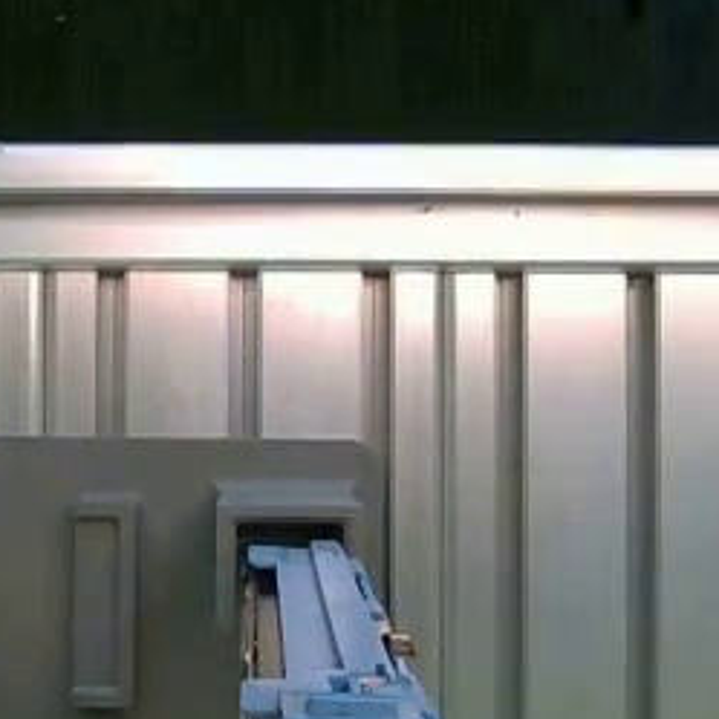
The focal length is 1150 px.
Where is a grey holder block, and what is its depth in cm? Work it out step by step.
Position in the image: (105, 521)
Endpoints: (102, 709), (106, 495)
Apparent span = sqrt((106 - 102)**2 + (709 - 495)**2) = 214 px
Physical span ~ 6.0 cm
Distance = focal length * physical span / apparent span = 1150 * 6.0 / 214 = 32.2 cm
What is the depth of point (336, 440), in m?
0.339
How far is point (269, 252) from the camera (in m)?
0.341
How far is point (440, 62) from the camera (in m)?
1.163
